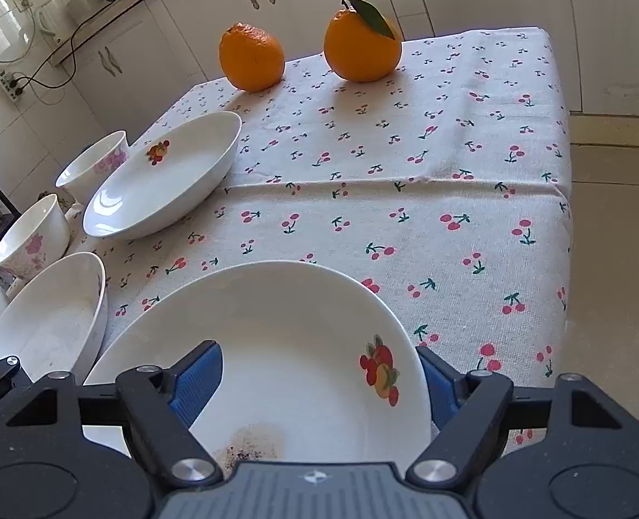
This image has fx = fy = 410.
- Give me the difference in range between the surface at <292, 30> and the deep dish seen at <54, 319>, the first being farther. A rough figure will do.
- 777 millimetres
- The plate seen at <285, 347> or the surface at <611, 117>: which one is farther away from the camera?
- the surface at <611, 117>
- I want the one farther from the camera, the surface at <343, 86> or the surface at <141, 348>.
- the surface at <343, 86>
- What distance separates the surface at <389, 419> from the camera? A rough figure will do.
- 128 millimetres
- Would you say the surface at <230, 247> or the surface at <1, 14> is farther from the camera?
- the surface at <1, 14>
